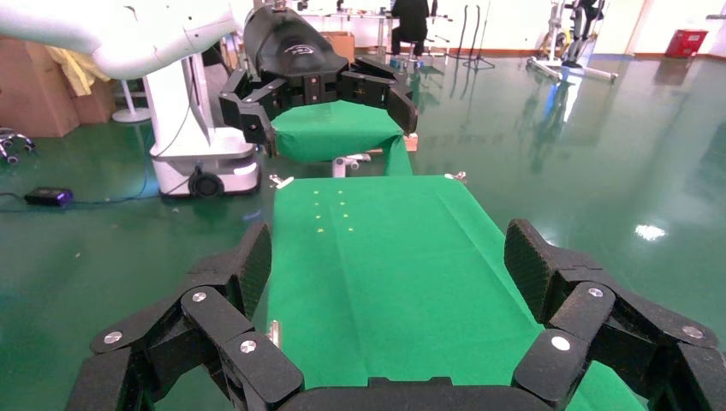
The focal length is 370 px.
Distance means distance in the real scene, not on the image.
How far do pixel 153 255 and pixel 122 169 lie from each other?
0.932 meters

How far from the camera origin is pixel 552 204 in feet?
6.488

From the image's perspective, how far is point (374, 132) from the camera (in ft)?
4.682

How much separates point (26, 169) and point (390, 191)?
2.358 m

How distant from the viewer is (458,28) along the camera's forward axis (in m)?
4.612

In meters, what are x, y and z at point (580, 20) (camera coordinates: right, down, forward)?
(2.410, -2.112, 4.138)

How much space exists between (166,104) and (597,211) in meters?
2.165

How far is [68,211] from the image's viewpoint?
71.27 inches

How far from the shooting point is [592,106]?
3.241m

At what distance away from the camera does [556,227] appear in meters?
1.805

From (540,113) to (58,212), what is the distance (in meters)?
3.319

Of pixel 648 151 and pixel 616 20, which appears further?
pixel 616 20

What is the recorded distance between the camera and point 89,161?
2.260m

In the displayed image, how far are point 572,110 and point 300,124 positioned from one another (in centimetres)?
265.9

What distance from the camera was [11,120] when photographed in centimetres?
237.3

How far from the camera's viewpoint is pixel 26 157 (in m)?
2.283

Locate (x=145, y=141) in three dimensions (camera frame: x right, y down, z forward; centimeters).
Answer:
(-148.7, -45.9, 250.4)

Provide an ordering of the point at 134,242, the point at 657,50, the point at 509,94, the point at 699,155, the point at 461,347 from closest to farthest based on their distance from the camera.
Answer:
the point at 461,347, the point at 134,242, the point at 699,155, the point at 509,94, the point at 657,50

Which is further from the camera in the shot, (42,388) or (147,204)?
(147,204)

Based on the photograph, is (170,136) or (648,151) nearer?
(170,136)

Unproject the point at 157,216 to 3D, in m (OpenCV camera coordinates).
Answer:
(-0.995, 0.031, 1.781)

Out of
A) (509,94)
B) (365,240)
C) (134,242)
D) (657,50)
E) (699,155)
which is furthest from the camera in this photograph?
(657,50)

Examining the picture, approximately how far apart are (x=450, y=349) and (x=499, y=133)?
95.58 inches
